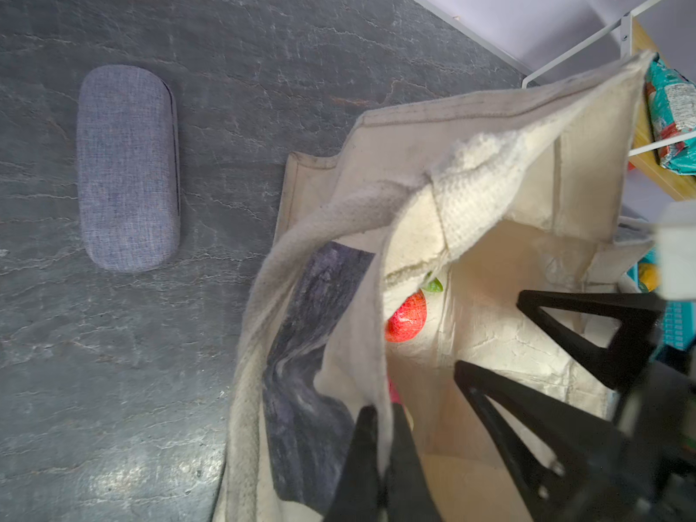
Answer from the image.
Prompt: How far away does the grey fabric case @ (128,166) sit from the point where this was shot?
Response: 24.9 centimeters.

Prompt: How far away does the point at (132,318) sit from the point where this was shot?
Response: 27.0 centimeters.

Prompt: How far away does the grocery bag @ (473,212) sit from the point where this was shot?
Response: 8.3 centimeters.

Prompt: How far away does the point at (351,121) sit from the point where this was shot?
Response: 36.8 centimeters.

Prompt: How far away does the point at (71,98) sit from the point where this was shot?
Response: 26.5 centimeters.

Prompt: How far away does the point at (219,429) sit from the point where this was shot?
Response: 28.8 centimeters.

